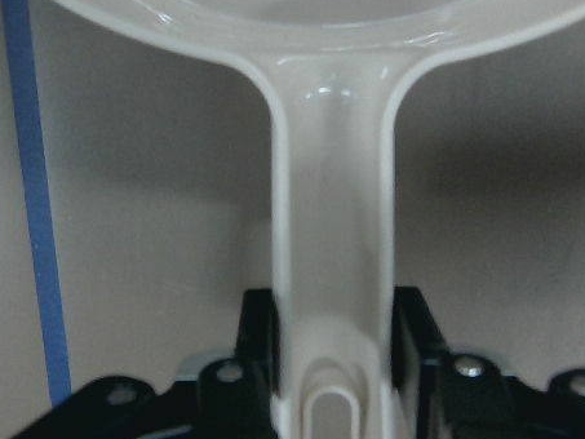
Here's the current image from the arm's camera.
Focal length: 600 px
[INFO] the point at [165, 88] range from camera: 0.222 m
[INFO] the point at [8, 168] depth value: 0.229 m
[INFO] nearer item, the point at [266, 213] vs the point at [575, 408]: the point at [575, 408]
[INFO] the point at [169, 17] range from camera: 0.169 m
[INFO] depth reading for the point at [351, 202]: 0.156 m
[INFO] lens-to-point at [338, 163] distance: 0.157 m
